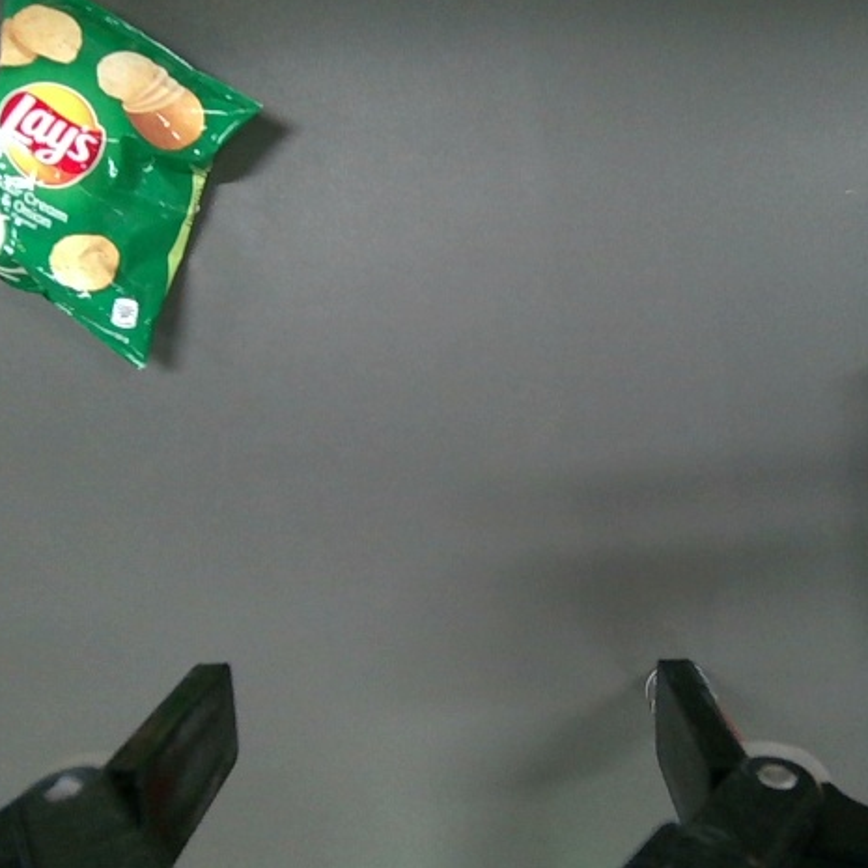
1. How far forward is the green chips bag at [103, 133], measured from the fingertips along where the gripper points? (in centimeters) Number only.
33
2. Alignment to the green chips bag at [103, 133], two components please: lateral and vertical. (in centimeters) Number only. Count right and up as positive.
[-23, 19]
